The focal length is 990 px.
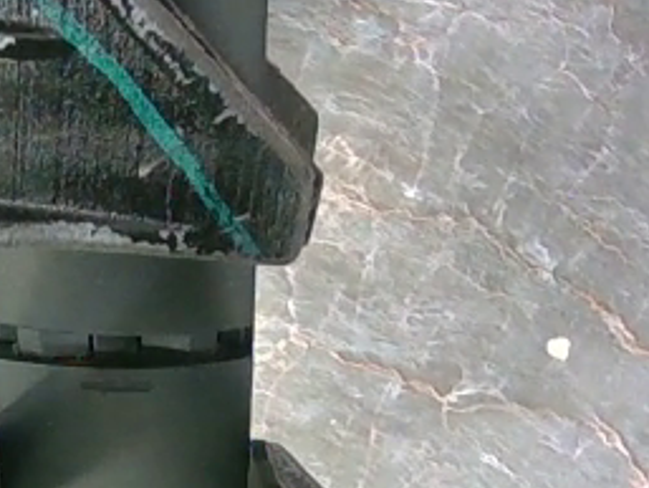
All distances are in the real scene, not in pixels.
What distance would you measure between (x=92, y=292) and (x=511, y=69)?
182mm

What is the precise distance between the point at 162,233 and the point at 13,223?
0.02 meters

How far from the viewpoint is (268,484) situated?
4.83 inches

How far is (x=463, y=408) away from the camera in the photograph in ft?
1.02

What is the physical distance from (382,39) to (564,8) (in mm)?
47

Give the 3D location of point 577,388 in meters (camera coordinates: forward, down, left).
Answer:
(0.312, 0.044, -0.074)

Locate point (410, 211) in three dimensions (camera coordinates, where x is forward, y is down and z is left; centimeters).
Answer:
(29.3, -0.9, -2.3)

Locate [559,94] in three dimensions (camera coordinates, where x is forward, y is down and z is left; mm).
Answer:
(288, -39, -62)

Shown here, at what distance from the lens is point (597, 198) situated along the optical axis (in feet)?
0.97

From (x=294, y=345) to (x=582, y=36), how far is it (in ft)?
0.38

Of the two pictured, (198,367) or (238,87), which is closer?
(238,87)

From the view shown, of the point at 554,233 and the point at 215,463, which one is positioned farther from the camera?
the point at 554,233

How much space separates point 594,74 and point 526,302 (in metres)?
0.07

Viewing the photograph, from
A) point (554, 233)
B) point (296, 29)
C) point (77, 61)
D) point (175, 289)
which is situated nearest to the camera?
point (77, 61)

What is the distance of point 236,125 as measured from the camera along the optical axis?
4.41 inches

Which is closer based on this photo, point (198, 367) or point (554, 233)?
point (198, 367)

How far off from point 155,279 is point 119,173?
0.072ft

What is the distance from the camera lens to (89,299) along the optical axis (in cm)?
13.0

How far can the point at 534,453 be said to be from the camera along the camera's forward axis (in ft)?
1.04

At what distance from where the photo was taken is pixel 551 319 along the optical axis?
305 mm

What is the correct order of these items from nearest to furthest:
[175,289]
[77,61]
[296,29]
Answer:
[77,61] < [175,289] < [296,29]

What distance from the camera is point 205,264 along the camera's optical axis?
0.13m

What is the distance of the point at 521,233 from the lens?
0.30 meters
